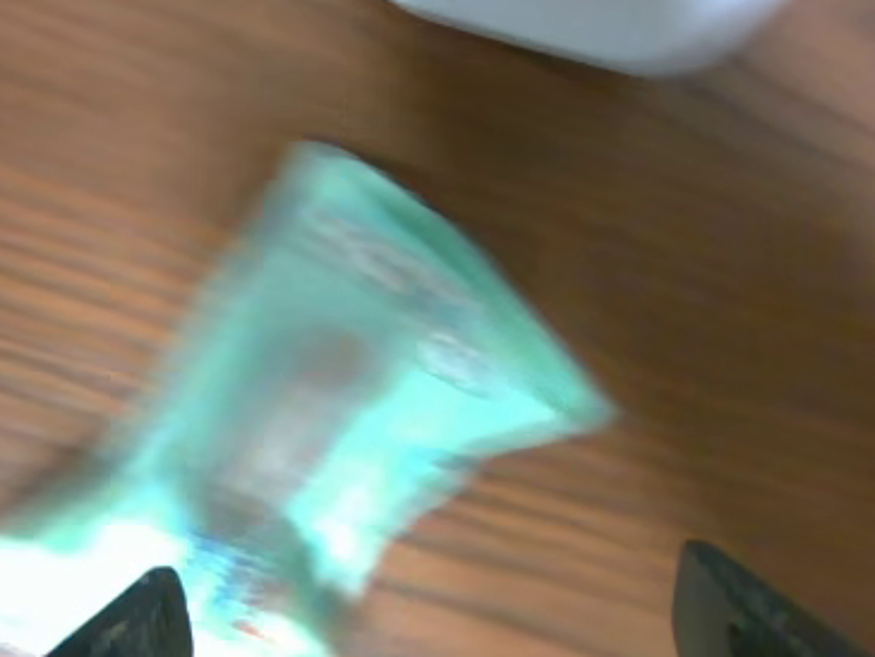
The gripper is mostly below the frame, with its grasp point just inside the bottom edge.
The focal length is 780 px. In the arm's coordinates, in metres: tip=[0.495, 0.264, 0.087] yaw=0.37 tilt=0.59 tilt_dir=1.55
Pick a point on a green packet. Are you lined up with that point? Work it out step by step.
Green packet: at (365, 368)
Spot straight below the gripper: (316, 529)
Error right in the picture ≈ 0.011 m
Error up in the picture ≈ 0.039 m
Picture right, in the arm's axes = (cos(yaw), sin(yaw)) = (cos(0.37), sin(0.37)) = (0.932, 0.362)
Picture up, in the arm's axes = (-sin(yaw), cos(yaw)) = (-0.362, 0.932)
Move = error right · picture right + error up · picture up = 0.011 · (0.932, 0.362) + 0.039 · (-0.362, 0.932) = (-0.004, 0.040) m
Goal = tip + move = (0.495, 0.264) + (-0.004, 0.040) = (0.491, 0.304) m
Distance to move = √((-0.004)² + 0.040²) = 0.040 m
Lined up (within 0.02 m)? 0.040 ≥ 0.02, so no
